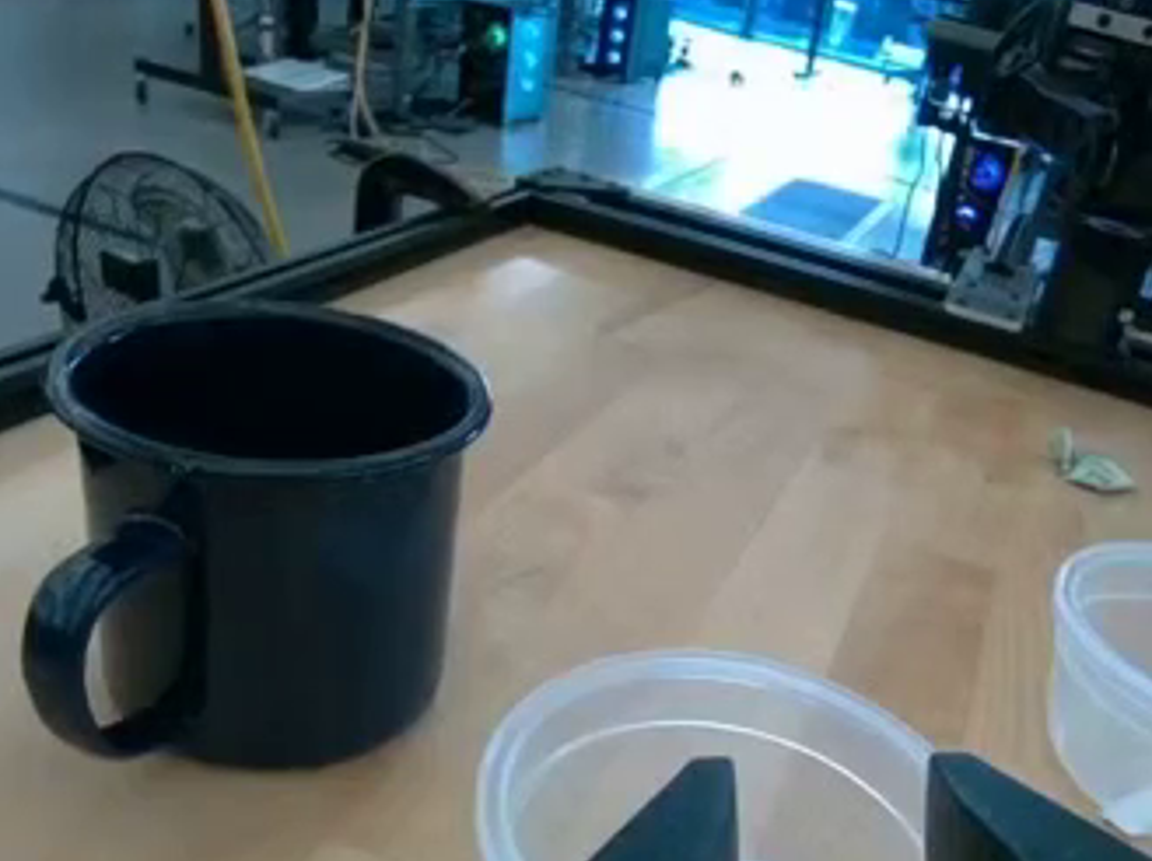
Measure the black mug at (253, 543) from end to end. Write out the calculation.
Physical size ≈ 12.7 cm
Opposite edges: (233, 763), (276, 306)
Size in pixels = √((276 − 233)² + (763 − 306)²) = 459 px
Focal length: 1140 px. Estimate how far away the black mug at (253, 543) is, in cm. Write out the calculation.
Depth = focal length × physical size / size in pixels = 1140 × 12.7 / 459 = 31.5 cm
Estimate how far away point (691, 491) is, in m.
0.474
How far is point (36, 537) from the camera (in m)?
0.353
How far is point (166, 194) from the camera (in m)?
1.755
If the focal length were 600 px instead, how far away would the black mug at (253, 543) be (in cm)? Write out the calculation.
Depth = focal length × physical size / size in pixels = 600 × 12.7 / 459 = 16.6 cm
